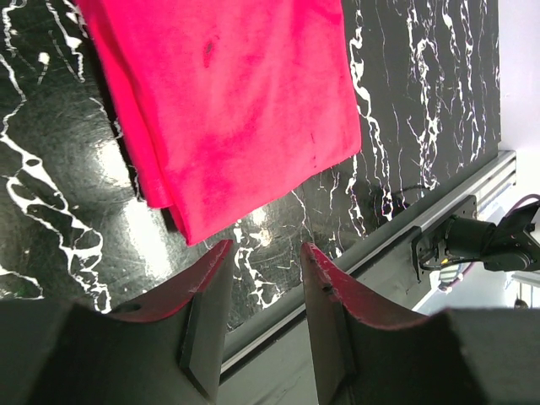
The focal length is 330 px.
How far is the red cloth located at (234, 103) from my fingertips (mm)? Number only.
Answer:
148
